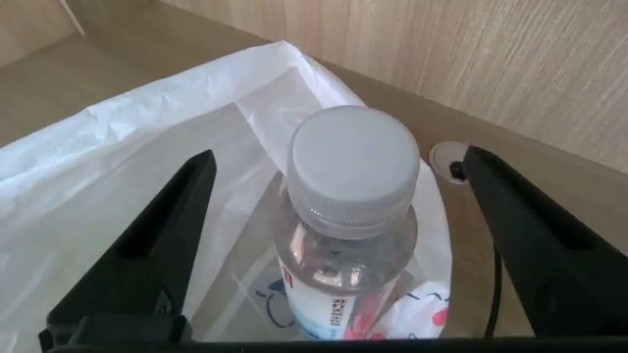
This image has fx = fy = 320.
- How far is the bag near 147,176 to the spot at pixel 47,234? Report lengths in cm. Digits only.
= 9.7
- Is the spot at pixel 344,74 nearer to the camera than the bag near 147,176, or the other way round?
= bag near 147,176
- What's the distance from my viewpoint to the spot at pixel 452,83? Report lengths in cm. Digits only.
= 36.1
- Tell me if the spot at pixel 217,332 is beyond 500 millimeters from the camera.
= no
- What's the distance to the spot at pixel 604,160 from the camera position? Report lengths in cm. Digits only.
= 32.0
